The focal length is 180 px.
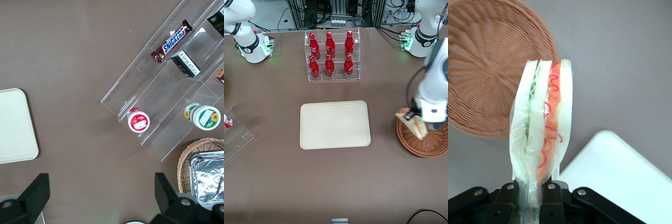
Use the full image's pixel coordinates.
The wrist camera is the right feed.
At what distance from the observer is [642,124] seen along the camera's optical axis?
17.53 inches

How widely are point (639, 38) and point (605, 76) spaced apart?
10.9 cm

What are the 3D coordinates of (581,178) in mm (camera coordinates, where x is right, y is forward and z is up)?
(54, 465, -171)

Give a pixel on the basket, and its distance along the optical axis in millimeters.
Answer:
(469, 70), 400 millimeters

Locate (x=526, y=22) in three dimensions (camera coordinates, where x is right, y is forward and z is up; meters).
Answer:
(-0.068, 0.362, 0.181)

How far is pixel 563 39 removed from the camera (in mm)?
407

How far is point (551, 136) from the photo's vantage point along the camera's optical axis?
0.139m

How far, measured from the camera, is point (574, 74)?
42.2 cm

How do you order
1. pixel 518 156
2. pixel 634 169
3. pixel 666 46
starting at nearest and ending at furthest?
pixel 518 156, pixel 666 46, pixel 634 169

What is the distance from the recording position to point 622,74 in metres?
0.424

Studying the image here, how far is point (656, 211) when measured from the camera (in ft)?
1.591

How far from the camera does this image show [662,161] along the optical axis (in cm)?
46.2

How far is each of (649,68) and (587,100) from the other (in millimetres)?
156

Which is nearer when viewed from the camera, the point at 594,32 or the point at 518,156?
the point at 518,156

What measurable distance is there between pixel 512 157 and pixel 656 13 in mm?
438

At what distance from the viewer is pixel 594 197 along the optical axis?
0.346 ft

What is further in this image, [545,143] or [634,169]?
[634,169]

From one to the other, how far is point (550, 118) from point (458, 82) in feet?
1.165
